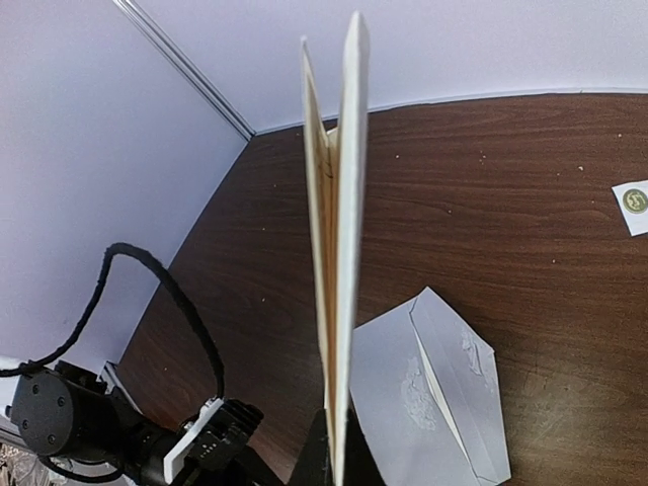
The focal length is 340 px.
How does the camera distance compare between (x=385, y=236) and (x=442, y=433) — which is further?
(x=385, y=236)

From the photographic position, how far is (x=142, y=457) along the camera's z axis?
7.76 inches

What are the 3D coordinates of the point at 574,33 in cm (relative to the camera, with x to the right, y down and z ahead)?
(35.3, -29.8, 34.2)

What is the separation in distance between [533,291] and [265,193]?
0.523 m

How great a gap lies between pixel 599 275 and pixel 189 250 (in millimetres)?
744

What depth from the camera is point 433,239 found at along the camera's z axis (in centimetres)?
40.7

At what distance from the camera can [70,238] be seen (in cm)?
60.6

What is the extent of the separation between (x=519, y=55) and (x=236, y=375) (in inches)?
25.36

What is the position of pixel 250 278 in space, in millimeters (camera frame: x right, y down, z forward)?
(-129, 63, 554)

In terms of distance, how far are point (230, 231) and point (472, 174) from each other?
469mm

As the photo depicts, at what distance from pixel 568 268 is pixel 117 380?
830 millimetres

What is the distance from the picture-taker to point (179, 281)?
68.0 centimetres

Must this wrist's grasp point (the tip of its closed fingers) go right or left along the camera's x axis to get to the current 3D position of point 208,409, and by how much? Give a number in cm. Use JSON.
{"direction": "left", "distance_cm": 7.0}

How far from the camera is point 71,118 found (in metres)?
0.579

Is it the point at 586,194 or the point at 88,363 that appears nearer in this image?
the point at 586,194

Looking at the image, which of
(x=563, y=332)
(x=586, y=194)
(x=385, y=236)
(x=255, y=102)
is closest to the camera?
(x=563, y=332)

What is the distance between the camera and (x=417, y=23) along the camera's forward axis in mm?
466

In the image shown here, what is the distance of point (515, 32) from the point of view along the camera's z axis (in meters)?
0.396

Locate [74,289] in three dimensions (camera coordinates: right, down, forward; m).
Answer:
(-0.568, 0.107, 0.616)

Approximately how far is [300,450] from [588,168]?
1.563 feet

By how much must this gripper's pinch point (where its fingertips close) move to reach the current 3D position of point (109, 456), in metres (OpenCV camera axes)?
(-0.168, 0.109, 0.096)

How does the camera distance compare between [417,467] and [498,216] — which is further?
[498,216]

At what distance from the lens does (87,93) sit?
1.965 ft

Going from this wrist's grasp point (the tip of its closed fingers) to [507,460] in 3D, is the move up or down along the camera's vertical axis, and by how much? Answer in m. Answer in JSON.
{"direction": "down", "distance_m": 0.136}

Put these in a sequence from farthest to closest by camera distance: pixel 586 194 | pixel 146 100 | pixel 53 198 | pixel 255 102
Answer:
pixel 255 102
pixel 146 100
pixel 53 198
pixel 586 194

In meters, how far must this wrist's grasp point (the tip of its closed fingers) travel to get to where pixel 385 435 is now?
0.257

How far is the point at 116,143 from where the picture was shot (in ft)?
2.208
